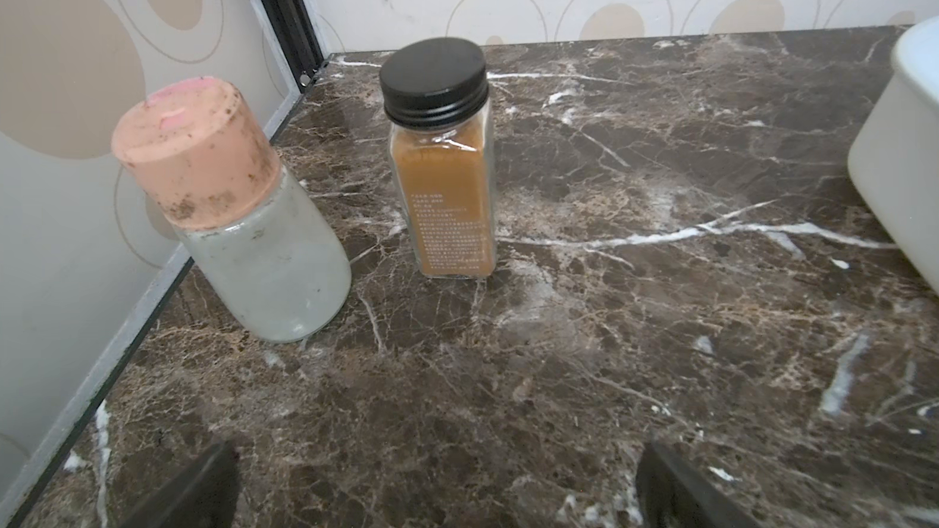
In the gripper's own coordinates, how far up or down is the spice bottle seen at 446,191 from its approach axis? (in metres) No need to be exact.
Up 0.03 metres
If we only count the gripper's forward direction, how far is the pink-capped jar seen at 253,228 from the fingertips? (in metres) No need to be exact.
0.08 metres
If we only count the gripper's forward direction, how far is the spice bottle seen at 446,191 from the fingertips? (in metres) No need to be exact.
0.10 metres
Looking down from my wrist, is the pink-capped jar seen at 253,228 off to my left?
Yes
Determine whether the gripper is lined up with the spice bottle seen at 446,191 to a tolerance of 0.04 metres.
Yes
